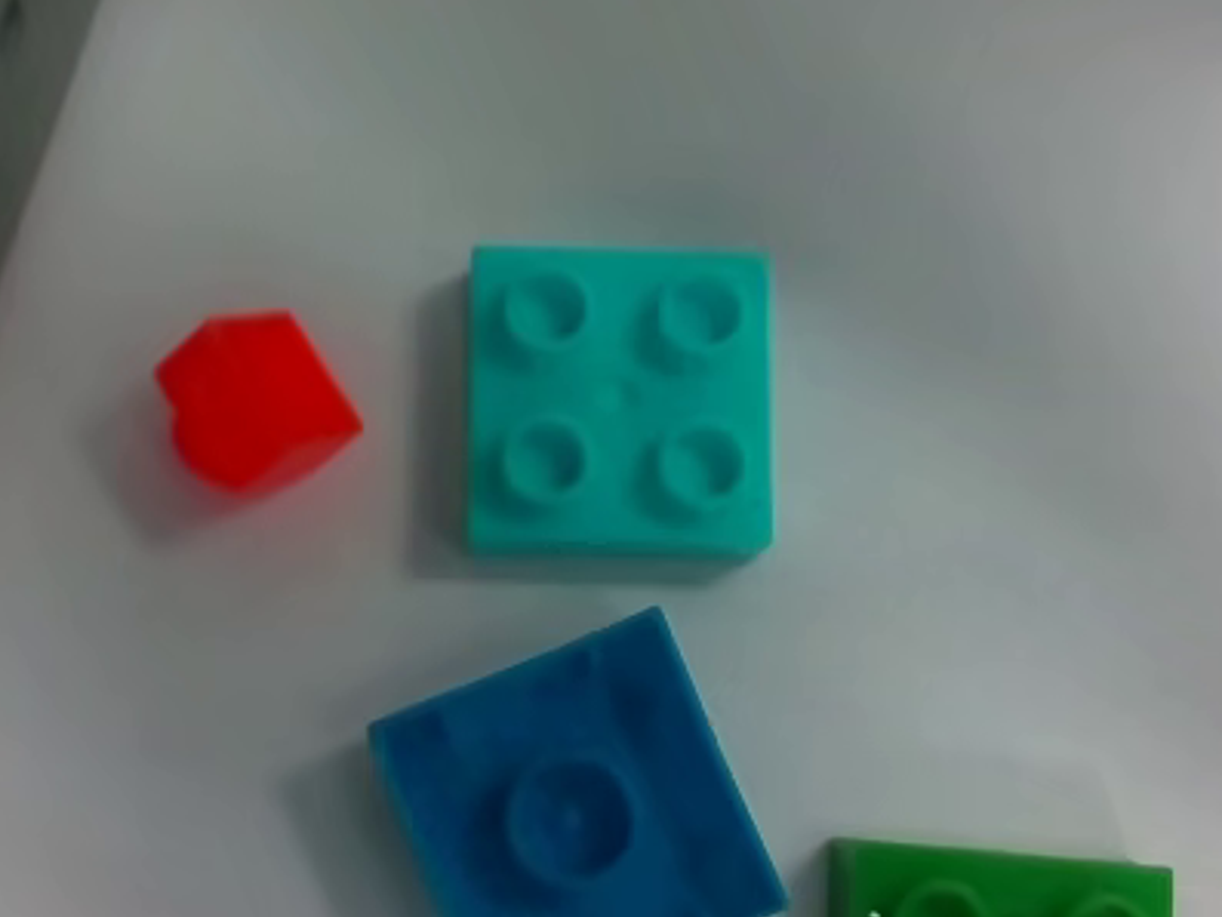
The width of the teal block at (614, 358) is 3.1 centimetres.
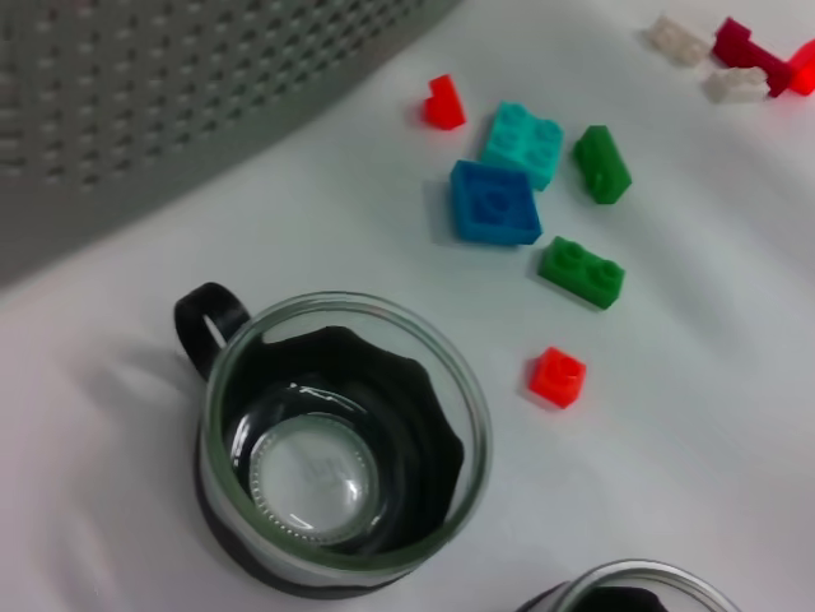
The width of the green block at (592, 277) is 1.7 centimetres.
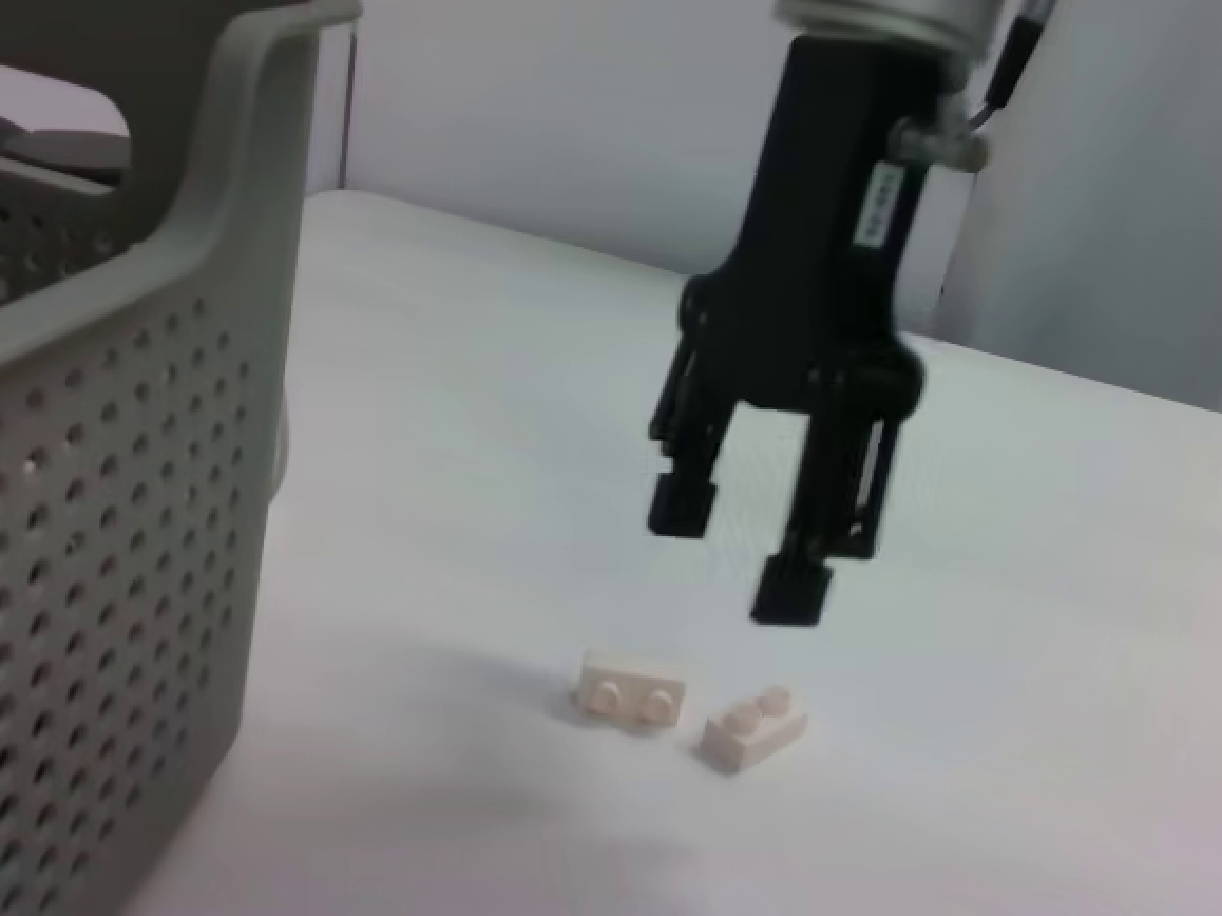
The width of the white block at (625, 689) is 1.9 centimetres.
